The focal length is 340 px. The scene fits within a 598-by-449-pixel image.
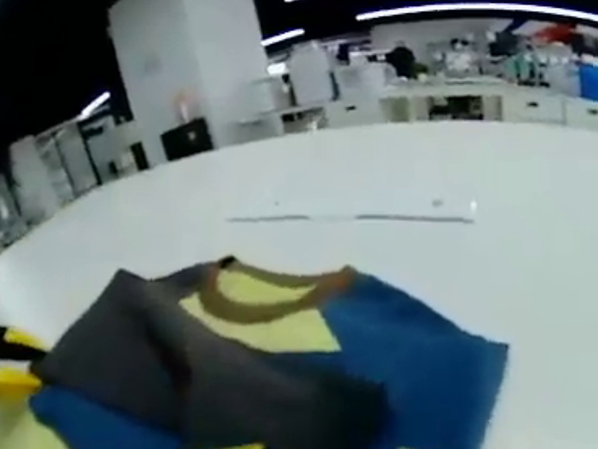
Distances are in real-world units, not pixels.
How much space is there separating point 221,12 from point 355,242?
11.668 ft

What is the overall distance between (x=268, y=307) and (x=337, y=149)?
19.00 inches

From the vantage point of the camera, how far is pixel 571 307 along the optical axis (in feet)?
0.52

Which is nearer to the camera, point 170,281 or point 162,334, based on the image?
point 162,334

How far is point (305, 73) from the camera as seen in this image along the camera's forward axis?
232.5 cm

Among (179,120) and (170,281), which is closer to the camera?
(170,281)

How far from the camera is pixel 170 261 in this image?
365 millimetres

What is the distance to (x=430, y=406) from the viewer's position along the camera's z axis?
12.5cm

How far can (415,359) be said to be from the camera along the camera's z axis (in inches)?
6.08

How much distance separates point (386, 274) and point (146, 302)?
192 mm

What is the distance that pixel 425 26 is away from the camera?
16.489 feet

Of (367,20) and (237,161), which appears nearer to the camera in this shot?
(237,161)

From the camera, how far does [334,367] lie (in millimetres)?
163

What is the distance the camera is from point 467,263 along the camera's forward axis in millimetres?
228

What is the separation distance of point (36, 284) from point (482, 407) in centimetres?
66.7

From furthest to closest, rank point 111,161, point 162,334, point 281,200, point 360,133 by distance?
point 111,161 → point 360,133 → point 281,200 → point 162,334

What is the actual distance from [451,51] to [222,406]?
611.3cm

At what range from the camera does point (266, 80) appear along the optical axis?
99.37 inches

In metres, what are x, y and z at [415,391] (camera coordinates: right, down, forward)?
(0.053, 0.075, 0.136)

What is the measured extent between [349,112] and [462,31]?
4293 mm

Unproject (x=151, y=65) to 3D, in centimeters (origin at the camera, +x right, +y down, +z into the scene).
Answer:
(-143.8, -162.3, 288.4)

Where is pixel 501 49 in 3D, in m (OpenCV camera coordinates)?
(3.091, -3.021, 4.278)

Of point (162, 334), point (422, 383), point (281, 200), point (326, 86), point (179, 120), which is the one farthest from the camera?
point (179, 120)
